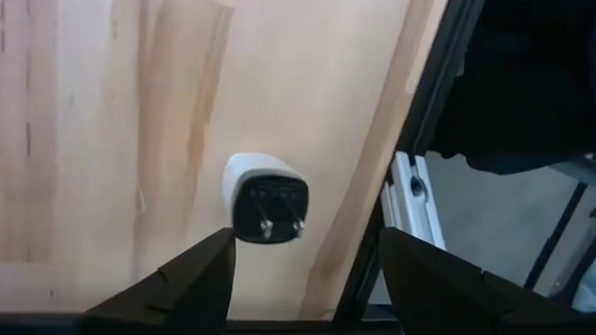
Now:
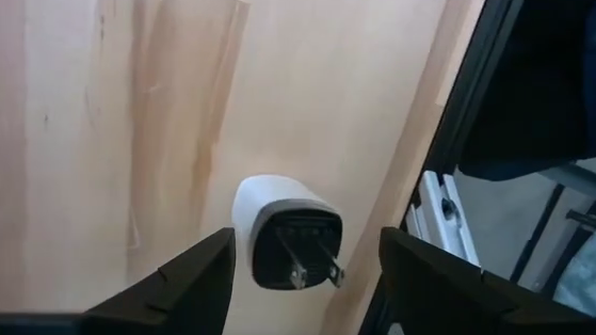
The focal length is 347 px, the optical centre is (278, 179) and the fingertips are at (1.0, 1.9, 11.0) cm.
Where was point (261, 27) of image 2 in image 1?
[245, 27]
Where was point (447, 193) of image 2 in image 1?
[417, 172]
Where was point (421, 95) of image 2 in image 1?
[391, 83]
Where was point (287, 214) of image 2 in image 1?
[260, 179]
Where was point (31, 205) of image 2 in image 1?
[59, 174]
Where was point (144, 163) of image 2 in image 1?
[148, 141]
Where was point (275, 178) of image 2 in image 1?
[257, 154]
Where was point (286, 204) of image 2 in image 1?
[260, 171]
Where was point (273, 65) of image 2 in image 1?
[255, 59]
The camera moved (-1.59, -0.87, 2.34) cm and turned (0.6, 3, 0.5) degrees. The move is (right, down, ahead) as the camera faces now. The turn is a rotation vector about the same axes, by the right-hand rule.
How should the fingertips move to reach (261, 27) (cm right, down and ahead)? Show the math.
Match in image 1: (245, 27)
Lens distortion: small
Corrected for the turn = (245, 27) rotated by (-0.6, -3, -0.5) degrees = (225, 31)
Disparity in x = 225 - 261 = -36 px
Pixels from centre = 225 - 278 = -53 px
Depth = (focal length * move right - pixels from centre * move ahead) / disparity = (347 * (-1.59) - (-53) * 2.34) / (-36) = (-551.73 - (-124.02)) / (-36) = -427.71 / (-36) = 11.9 cm
Right of the camera = (x - centre x) * depth / focal length = (261 - 278) * 11.9 / 347 = -0.6 cm
Down from the camera = (y - centre y) * depth / focal length = (27 - 179) * 11.9 / 347 = -5.2 cm
Offset = (right, down, depth) - fingertips = (-0.6, -5.2, 11.9) - (1.0, 1.9, 11.0) = (-1.6, -7.1, 0.9) cm
Would the fingertips close on that exact spot? no
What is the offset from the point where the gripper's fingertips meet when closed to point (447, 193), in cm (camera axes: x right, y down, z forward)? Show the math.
Match in image 1: (417, 172)
Lens distortion: small
Corrected for the turn = (417, 172) rotated by (-0.6, -3, -0.5) degrees = (396, 175)
Disparity in x = 396 - 447 = -51 px
Pixels from centre = 396 - 278 = 118 px
Depth = (focal length * move right - pixels from centre * move ahead) / disparity = (347 * (-1.59) - 118 * 2.34) / (-51) = (-551.73 - 276.12) / (-51) = -827.85 / (-51) = 16.2 cm
Right of the camera = (x - centre x) * depth / focal length = (447 - 278) * 16.2 / 347 = 7.9 cm
Down from the camera = (y - centre y) * depth / focal length = (193 - 179) * 16.2 / 347 = 0.7 cm
Offset = (right, down, depth) - fingertips = (7.9, 0.7, 16.2) - (1.0, 1.9, 11.0) = (6.9, -1.2, 5.2) cm
Would the fingertips close on that exact spot? no
